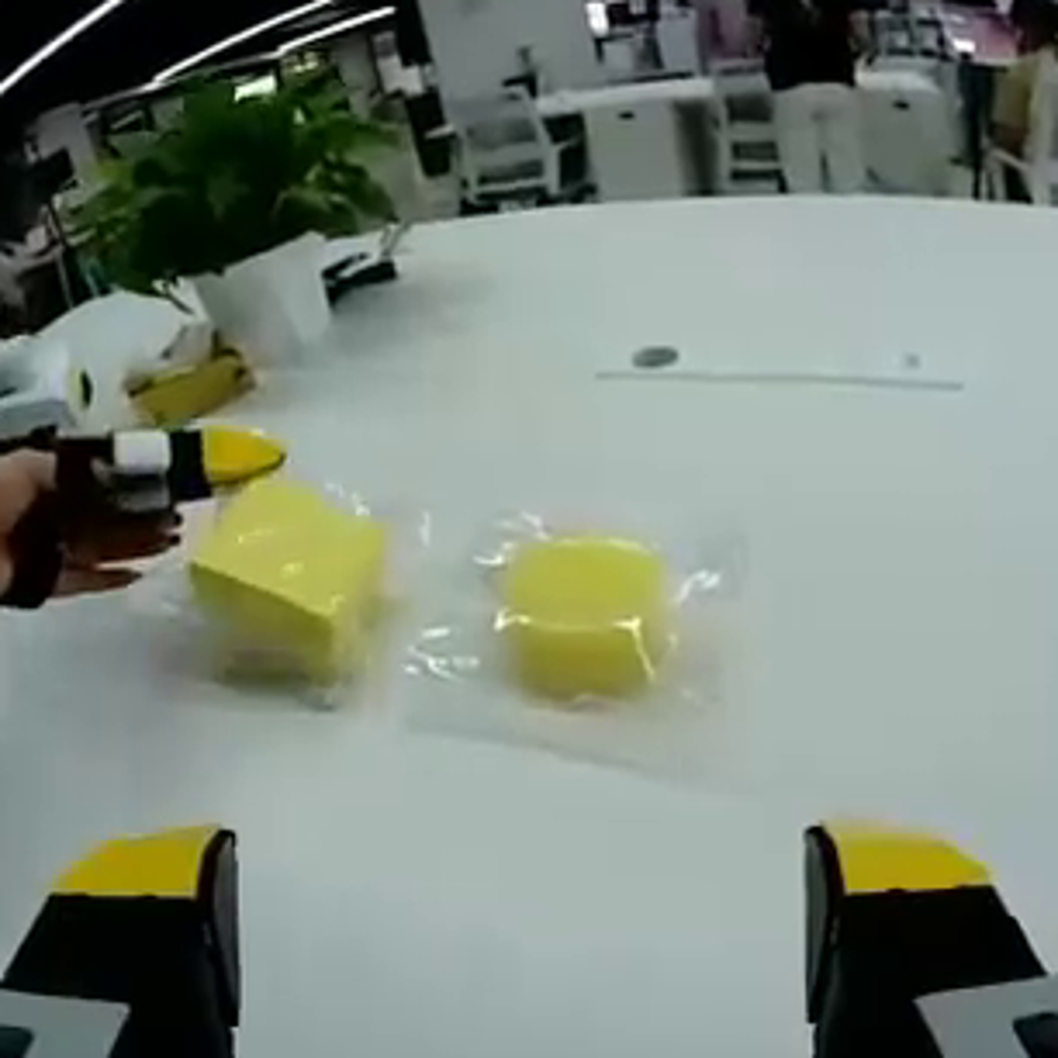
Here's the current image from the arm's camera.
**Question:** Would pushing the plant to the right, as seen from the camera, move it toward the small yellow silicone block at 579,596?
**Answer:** yes

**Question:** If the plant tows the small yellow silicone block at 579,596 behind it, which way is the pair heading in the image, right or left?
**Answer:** left

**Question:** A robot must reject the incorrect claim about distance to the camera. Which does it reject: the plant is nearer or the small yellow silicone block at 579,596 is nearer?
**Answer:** the plant is nearer

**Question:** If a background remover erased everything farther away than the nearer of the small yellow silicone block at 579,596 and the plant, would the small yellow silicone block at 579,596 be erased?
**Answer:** no

